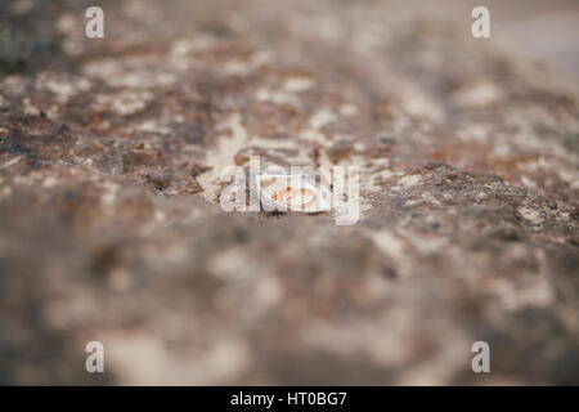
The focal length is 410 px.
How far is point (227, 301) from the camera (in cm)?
19.1
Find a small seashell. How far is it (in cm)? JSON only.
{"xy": [291, 193], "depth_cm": 27.0}
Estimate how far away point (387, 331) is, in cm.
18.8
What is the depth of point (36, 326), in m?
0.186
